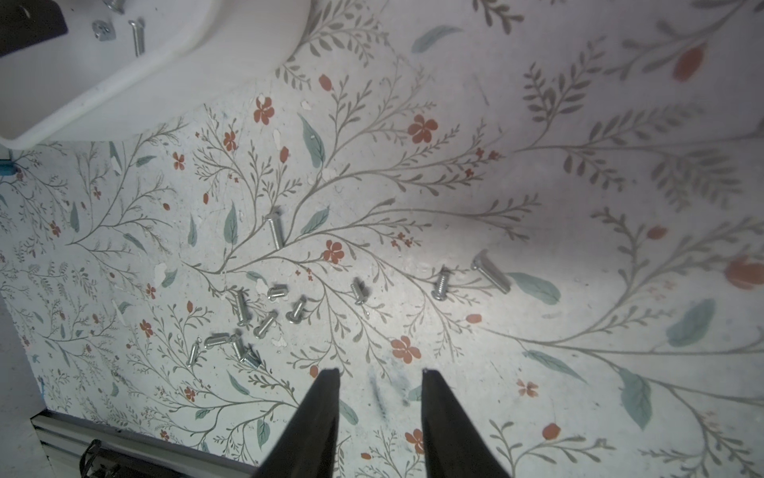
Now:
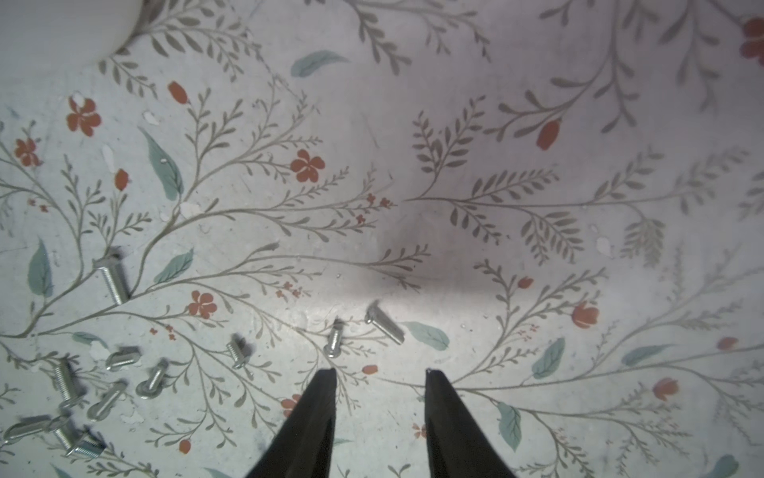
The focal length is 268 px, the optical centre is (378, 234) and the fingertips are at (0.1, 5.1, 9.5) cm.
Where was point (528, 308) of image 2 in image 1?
[661, 261]
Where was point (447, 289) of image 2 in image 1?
[559, 239]
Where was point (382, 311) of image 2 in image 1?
[488, 260]
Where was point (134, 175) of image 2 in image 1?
[292, 150]
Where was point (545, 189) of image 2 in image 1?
[684, 125]
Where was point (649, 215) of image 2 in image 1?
out of view
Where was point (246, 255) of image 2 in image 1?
[369, 209]
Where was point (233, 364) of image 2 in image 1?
[354, 303]
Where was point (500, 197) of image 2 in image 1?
[624, 139]
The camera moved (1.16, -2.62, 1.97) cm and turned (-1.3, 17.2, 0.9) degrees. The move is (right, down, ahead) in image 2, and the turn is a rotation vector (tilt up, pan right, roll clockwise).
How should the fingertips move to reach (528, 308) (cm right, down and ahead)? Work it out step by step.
Match in image 1: (661, 261)
Lens distortion: small
With the camera's turn undone = (661, 261) rotated by (1.3, -17.2, -0.9) degrees = (529, 247)
Shift in y = 247 - 308 = -61 px
Pixels from centre = 247 - 234 = 13 px
Depth = (focal length · move down - pixels from centre · move ahead) / shift = (268 · (-2.62) - 13 · 1.97) / (-61) = (-702.16 - 25.61) / (-61) = -727.77 / (-61) = 11.9 cm
Right of the camera ≈ 6.7 cm
Down from the camera ≈ 3.1 cm
Offset = (right, down, depth) - fingertips = (6.7, 3.1, 11.9) - (0.1, 5.1, 9.5) = (6.6, -2.0, 2.4) cm
Is that point where the fingertips would close? no
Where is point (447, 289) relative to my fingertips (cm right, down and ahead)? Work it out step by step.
Match in image 1: (559, 239)
Lens distortion: small
With the camera's turn undone = (559, 239) rotated by (1.3, -17.2, -0.9) degrees = (459, 231)
Shift in y = 231 - 289 = -58 px
Pixels from centre = 231 - 234 = -3 px
Depth = (focal length · move down - pixels from centre · move ahead) / shift = (268 · (-2.62) - (-3) · 1.97) / (-58) = (-702.16 - (-5.91)) / (-58) = -696.25 / (-58) = 12.0 cm
Right of the camera ≈ 3.1 cm
Down from the camera ≈ 2.3 cm
Offset = (right, down, depth) - fingertips = (3.1, 2.3, 12.0) - (0.1, 5.1, 9.5) = (3.0, -2.8, 2.5) cm
Is that point where the fingertips would close? no
